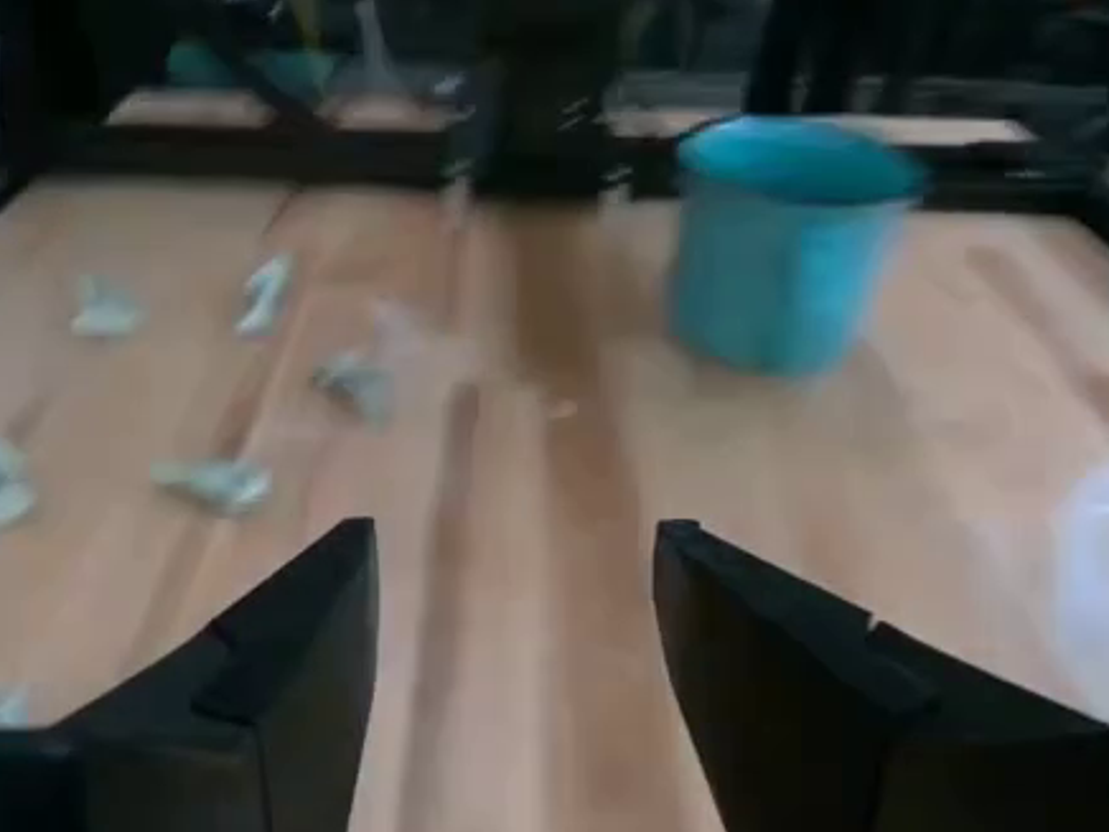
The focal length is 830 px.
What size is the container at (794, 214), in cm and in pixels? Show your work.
True span ≈ 12.9 cm
Opposite edges: (786, 371), (806, 120)
Apparent span = √((806 - 786)² + (371 - 120)²) = 252 px
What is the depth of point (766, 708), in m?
0.076
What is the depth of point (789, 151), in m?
0.415
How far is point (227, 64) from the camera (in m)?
0.592
